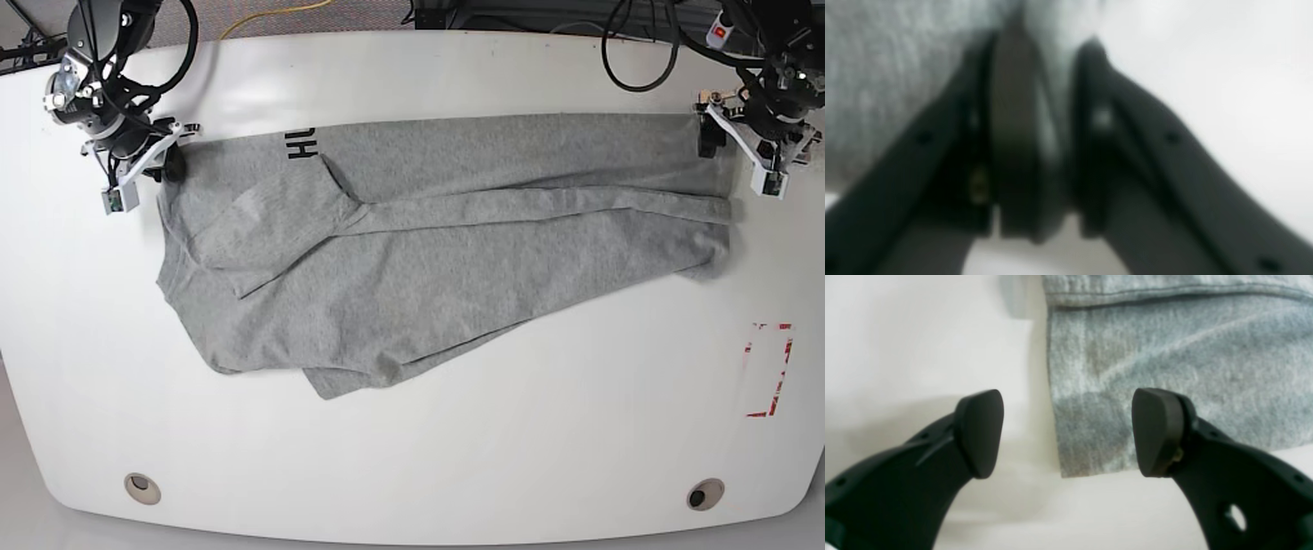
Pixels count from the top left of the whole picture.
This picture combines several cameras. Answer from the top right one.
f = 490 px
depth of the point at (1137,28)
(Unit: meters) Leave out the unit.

0.126

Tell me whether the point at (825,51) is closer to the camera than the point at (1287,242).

No

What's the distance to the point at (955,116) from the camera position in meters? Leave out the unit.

0.089

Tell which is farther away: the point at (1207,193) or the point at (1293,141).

point at (1293,141)

